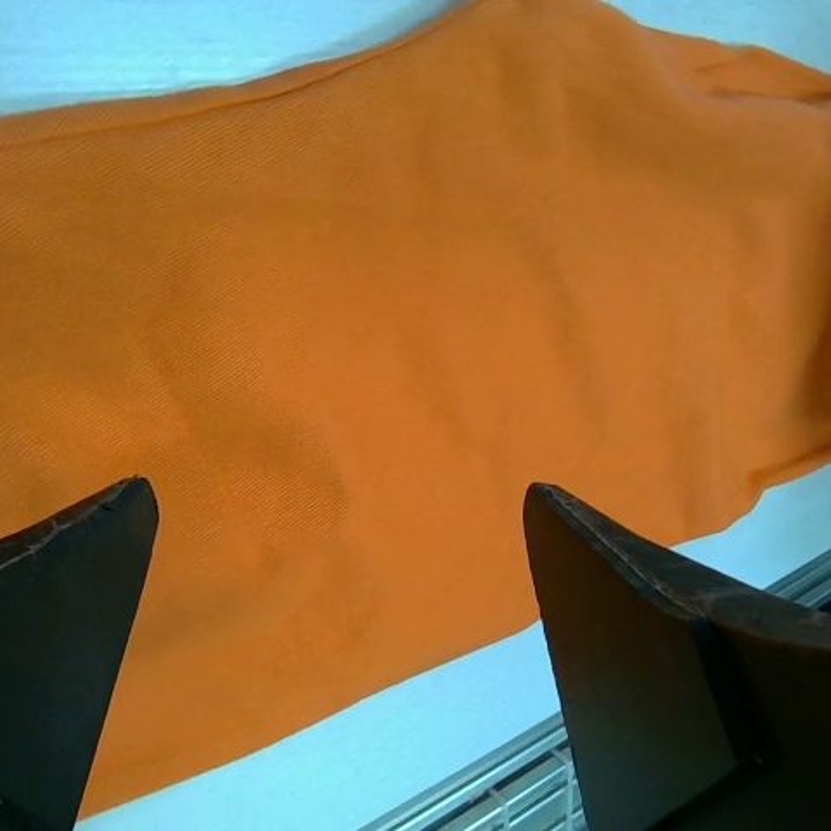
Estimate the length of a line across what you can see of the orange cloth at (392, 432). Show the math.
Real span: about 26.5 cm
Opposite edges: (310, 66), (444, 661)
Span in the image = sqrt((444 - 310)^2 + (661 - 66)^2) = 610 px
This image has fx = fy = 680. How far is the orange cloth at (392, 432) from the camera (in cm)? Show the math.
Distance = focal length * real span / span in the image = 680 * 26.5 / 610 = 29.5 cm
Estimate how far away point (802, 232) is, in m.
0.406
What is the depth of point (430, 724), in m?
0.353
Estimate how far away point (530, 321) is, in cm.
31.2
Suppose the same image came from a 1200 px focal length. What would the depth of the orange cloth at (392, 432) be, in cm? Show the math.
Distance = focal length * real span / span in the image = 1200 * 26.5 / 610 = 52.1 cm
